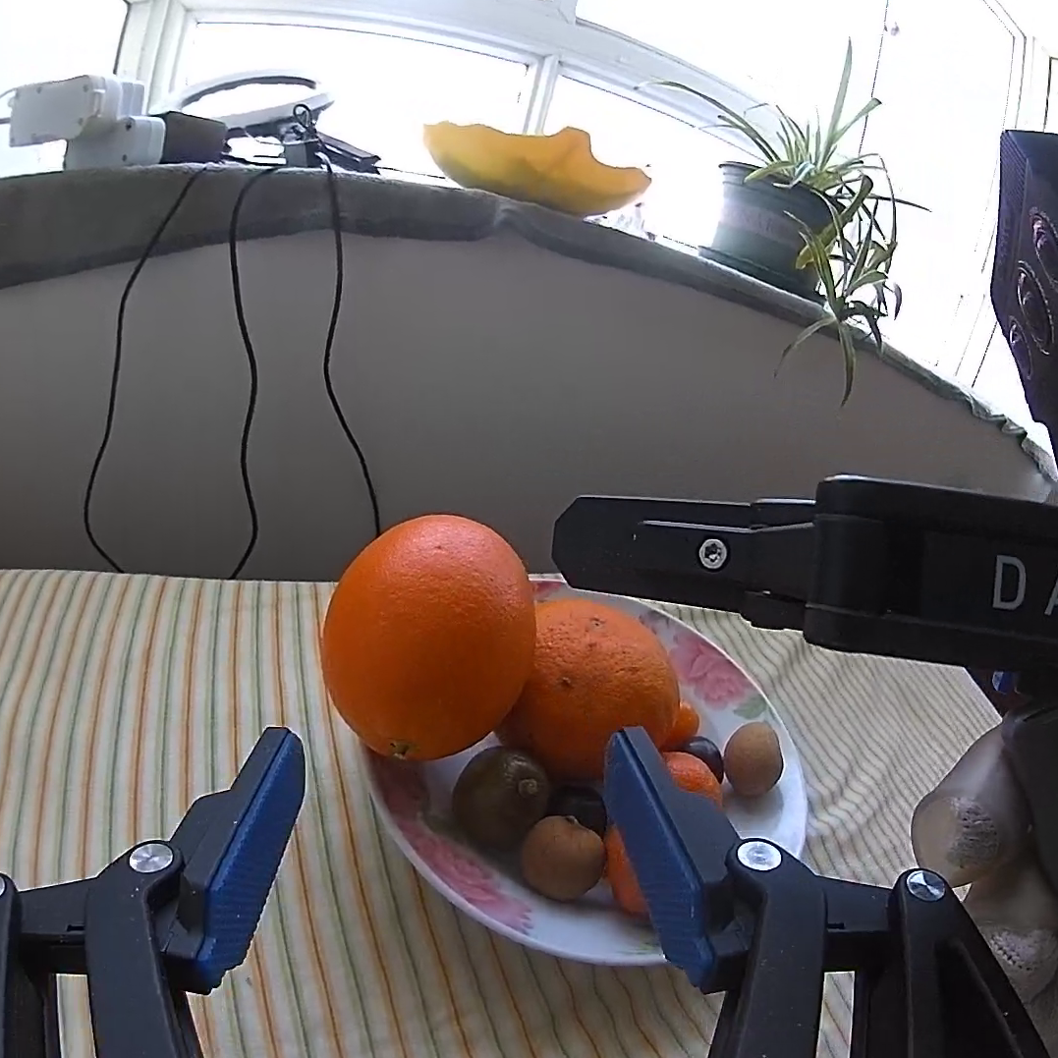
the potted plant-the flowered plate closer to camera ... the flowered plate
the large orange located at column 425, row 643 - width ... 6.0 cm
